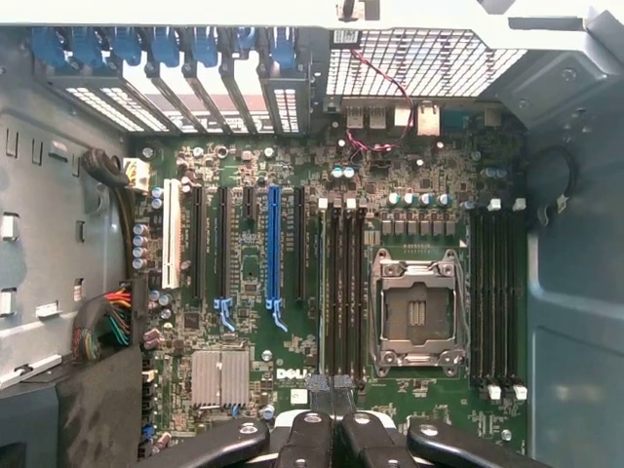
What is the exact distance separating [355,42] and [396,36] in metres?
0.030

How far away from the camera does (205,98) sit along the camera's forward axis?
23.9 cm

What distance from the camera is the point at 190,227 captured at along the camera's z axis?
1.023 ft

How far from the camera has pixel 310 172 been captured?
0.316 metres

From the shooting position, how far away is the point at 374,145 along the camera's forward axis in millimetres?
315

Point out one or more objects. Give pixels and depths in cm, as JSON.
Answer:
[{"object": "square silver processor socket", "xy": [418, 312], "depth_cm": 31.1}, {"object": "green motherboard", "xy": [245, 166], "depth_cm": 31.7}]

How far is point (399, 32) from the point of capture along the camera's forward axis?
19.7 centimetres

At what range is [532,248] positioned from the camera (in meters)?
0.312

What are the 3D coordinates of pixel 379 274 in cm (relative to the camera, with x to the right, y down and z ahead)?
(5.5, 2.9, 31.1)

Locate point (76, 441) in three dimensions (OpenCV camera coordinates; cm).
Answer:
(-12.9, 11.1, 20.8)

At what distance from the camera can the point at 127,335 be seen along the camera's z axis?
0.287m

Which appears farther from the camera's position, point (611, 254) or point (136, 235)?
point (136, 235)

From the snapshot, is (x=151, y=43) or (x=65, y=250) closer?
(x=151, y=43)

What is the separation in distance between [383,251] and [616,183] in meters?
0.157

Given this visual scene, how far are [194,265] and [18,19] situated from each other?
0.184 meters

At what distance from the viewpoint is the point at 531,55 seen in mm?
215

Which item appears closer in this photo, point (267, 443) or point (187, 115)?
point (267, 443)

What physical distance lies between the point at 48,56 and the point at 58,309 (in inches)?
5.66
